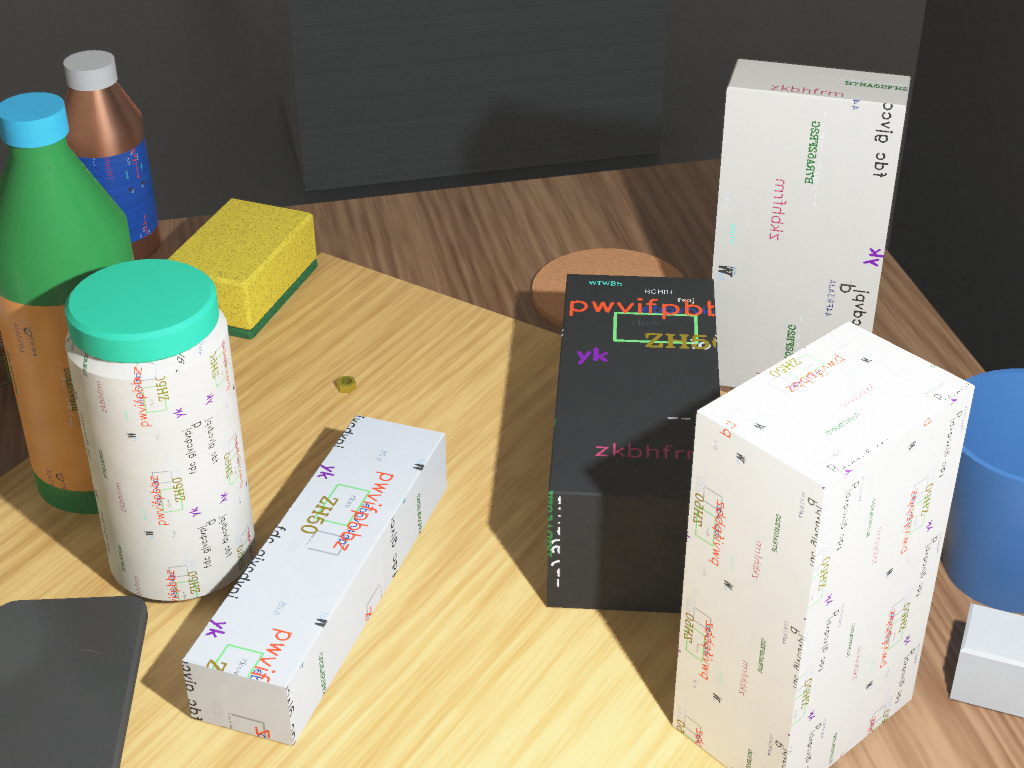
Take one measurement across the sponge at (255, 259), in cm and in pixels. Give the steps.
Real span ≈ 6.9 cm
Opposite edges: (213, 215), (290, 296)
Span in pixels = sqrt((290 - 213)^2 + (296 - 215)^2) = 112 px
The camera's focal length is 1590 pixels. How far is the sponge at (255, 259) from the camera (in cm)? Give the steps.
Distance from the camera = focal length * real span / span in pixels = 1590 * 6.9 / 112 = 98.0 cm
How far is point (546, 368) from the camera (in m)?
0.912
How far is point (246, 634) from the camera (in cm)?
68.6
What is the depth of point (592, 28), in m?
2.359
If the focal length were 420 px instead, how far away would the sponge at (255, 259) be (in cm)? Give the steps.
Distance from the camera = focal length * real span / span in pixels = 420 * 6.9 / 112 = 25.9 cm
